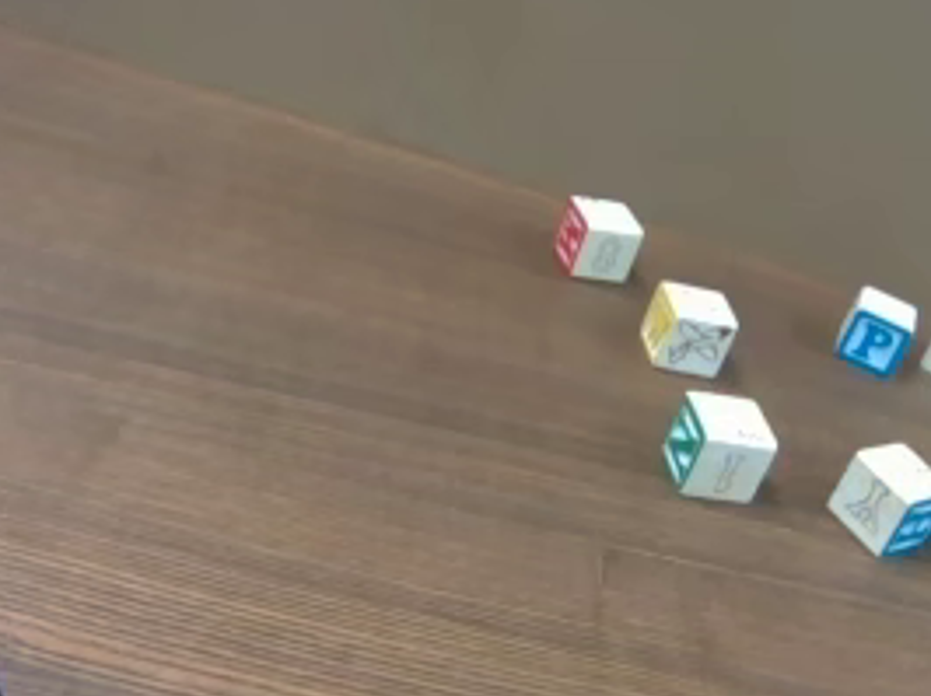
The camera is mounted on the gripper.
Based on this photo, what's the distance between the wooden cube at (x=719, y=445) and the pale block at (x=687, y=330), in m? 0.088 m
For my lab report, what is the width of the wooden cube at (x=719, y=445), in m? 0.039 m
